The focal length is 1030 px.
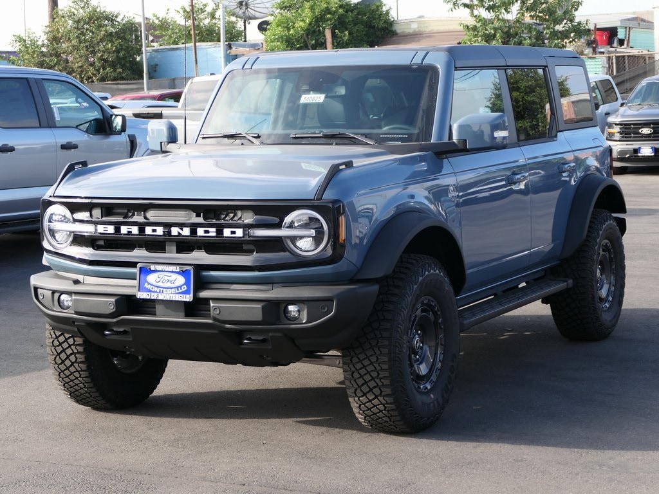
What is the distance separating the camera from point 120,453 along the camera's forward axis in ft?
15.9

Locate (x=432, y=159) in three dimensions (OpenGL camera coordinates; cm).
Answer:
(54, 46, -544)

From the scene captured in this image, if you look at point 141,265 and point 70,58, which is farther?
point 70,58

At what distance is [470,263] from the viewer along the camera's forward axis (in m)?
5.68

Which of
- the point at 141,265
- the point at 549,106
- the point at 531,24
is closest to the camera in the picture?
the point at 141,265

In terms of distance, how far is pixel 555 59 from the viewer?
722cm

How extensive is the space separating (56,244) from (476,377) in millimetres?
2563

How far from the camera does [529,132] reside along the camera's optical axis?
21.7 ft

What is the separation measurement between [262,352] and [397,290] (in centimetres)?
69

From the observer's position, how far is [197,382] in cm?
614

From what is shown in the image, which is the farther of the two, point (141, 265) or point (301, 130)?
point (301, 130)

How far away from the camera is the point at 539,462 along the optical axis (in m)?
4.61

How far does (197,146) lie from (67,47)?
4830cm

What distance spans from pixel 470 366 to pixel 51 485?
113 inches

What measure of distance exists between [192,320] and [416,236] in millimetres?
1266

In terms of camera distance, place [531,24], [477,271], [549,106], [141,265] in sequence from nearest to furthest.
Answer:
1. [141,265]
2. [477,271]
3. [549,106]
4. [531,24]

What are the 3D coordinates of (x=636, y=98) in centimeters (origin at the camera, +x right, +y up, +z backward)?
(614, 298, -2066)

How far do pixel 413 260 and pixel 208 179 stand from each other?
106cm

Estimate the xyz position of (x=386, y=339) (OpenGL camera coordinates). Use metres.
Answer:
(0.26, -0.42, -4.72)

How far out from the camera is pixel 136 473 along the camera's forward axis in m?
4.56

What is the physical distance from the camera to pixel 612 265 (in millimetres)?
7352

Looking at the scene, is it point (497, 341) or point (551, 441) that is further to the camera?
point (497, 341)

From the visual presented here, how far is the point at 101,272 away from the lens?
16.0 ft
